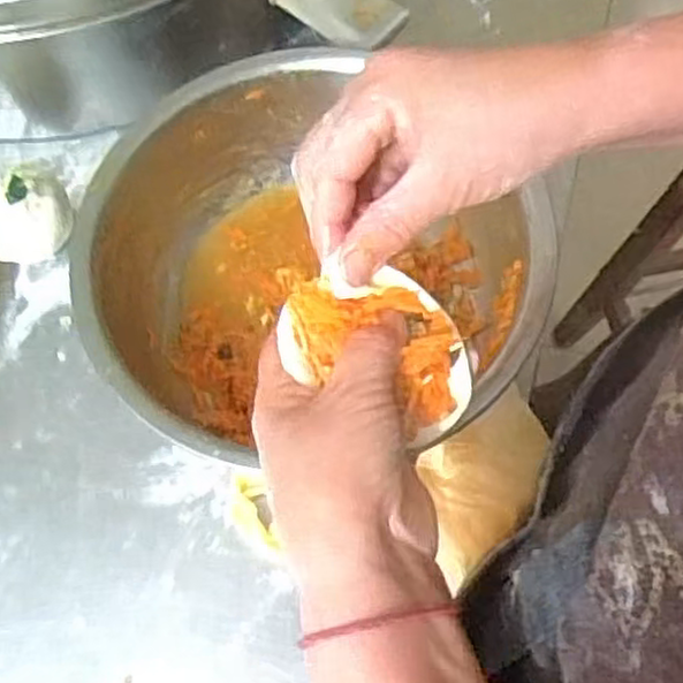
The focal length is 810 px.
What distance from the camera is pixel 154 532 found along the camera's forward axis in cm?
46.2

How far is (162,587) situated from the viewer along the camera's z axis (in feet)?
1.489

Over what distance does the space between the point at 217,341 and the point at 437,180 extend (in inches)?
8.37

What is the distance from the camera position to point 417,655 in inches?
10.08

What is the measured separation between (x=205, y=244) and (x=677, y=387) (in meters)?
0.350

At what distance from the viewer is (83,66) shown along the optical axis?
50.0 cm

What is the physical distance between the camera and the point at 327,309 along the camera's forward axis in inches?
13.08

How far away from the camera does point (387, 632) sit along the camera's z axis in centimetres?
25.6

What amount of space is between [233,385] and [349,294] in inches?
6.33

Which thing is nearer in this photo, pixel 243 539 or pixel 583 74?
pixel 583 74

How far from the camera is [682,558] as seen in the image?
201 millimetres

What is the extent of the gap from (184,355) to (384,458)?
0.742 ft

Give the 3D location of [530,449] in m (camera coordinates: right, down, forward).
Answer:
(0.102, 0.059, 0.440)

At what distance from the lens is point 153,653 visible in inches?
17.57

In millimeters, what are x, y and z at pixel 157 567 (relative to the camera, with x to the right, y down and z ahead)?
(-105, 129, 456)

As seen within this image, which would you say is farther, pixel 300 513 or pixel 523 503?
pixel 523 503

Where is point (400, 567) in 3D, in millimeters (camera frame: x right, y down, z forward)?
(20, 77, 273)

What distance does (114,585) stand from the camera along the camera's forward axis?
455 millimetres

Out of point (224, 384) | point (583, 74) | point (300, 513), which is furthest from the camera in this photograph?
point (224, 384)

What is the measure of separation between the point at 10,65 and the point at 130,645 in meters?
0.346

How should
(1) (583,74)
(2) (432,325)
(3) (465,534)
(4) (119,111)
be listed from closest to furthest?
(1) (583,74), (2) (432,325), (3) (465,534), (4) (119,111)

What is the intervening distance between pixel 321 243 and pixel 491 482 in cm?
17.6

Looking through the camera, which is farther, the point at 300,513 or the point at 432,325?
the point at 432,325
